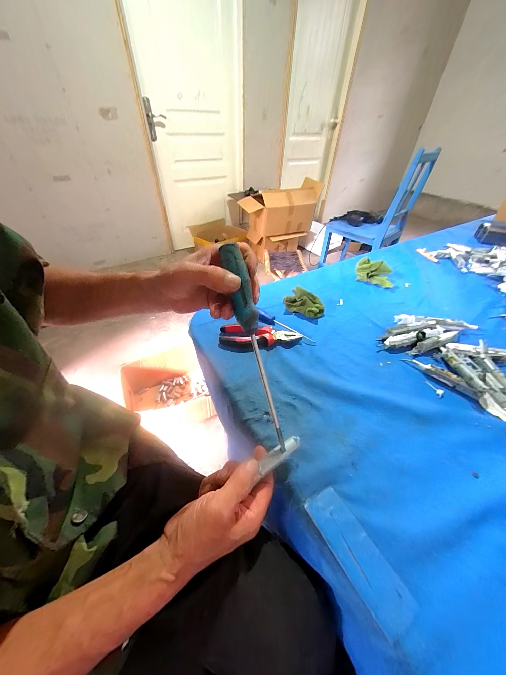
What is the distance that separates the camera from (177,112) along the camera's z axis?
1.796 metres

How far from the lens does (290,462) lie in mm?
295

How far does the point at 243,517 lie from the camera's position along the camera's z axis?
9.63 inches

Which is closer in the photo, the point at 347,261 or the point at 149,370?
the point at 347,261

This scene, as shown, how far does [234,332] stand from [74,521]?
345 millimetres

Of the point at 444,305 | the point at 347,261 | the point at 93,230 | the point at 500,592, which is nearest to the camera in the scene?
the point at 500,592

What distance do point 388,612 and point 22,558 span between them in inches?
13.37

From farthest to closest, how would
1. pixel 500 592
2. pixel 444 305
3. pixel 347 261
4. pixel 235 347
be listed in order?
pixel 347 261 → pixel 444 305 → pixel 235 347 → pixel 500 592

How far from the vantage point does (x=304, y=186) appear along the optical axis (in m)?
1.801

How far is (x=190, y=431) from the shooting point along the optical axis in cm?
99.9

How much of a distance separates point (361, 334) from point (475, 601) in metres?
0.371

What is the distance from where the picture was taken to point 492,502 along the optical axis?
269mm

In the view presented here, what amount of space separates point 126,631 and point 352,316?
22.04 inches

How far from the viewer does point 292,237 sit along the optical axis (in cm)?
202.1

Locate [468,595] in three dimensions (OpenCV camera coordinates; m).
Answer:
(0.203, 0.243, 0.218)

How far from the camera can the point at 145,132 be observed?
169.0 cm

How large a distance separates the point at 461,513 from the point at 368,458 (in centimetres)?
10.2

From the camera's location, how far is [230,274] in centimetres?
25.7

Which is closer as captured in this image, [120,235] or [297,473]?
[297,473]

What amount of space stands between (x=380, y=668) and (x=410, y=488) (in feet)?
0.529

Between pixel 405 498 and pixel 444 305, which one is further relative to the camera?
pixel 444 305

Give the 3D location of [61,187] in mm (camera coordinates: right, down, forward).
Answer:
(-1305, -1023, 1578)

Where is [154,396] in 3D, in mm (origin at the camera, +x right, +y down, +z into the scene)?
(-456, 272, 1064)
